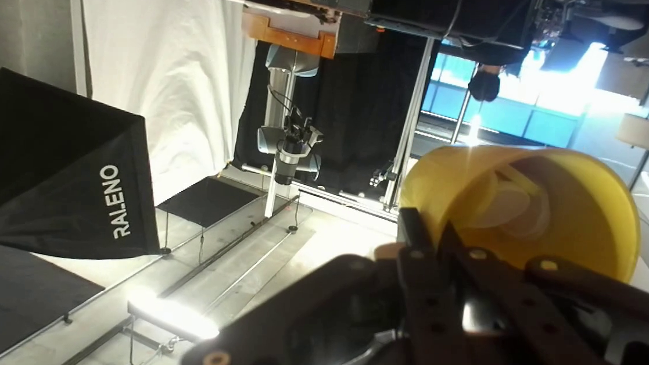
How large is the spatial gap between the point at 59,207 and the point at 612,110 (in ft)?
17.070

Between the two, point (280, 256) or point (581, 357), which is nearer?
point (581, 357)

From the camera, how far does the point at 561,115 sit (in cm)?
511.7

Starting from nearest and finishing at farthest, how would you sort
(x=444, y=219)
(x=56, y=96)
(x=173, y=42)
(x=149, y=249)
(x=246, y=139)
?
(x=444, y=219) < (x=56, y=96) < (x=149, y=249) < (x=173, y=42) < (x=246, y=139)

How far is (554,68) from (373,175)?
7.873ft

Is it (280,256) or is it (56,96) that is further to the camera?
(280,256)

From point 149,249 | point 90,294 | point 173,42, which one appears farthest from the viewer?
point 90,294

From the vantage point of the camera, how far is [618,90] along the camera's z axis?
4.109 meters

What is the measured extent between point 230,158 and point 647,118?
3.793m

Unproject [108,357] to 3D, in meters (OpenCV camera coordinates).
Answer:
(-1.467, 1.193, 2.972)

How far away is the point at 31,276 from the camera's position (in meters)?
3.275

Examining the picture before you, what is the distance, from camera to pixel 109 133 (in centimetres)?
85.5

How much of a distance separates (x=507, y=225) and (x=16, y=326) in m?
3.559

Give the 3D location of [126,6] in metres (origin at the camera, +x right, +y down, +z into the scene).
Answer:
(-0.812, -0.722, 1.793)

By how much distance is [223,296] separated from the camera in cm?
366.3

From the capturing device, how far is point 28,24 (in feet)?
12.719

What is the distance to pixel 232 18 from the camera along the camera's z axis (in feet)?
7.976

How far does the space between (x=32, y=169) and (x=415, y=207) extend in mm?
896

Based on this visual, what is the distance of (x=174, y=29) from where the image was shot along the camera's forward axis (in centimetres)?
207.1

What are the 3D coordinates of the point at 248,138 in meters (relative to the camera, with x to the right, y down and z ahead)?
(-0.505, -0.294, 2.890)

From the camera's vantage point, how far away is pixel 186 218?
4.290 meters

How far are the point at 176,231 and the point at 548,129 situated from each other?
4498 millimetres

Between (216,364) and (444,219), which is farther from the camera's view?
(444,219)
